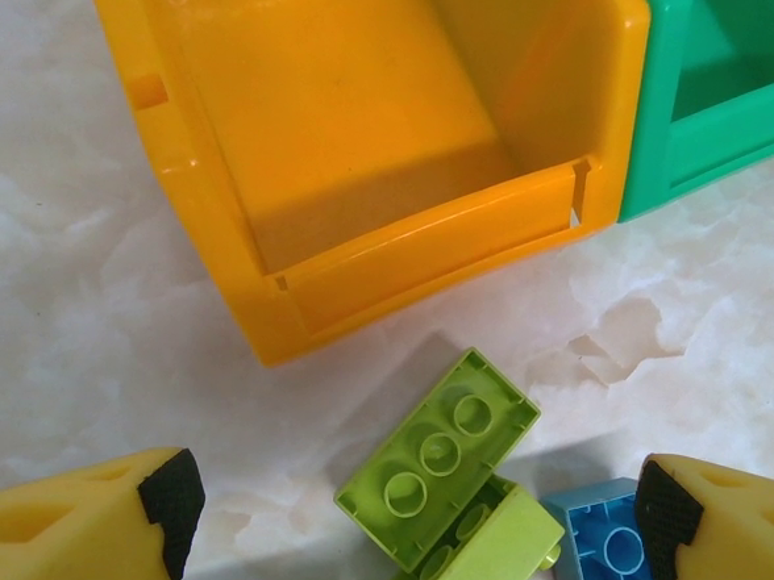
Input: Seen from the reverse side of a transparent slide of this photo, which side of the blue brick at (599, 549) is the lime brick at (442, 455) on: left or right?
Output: Right
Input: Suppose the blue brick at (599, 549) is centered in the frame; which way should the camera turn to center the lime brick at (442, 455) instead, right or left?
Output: Left
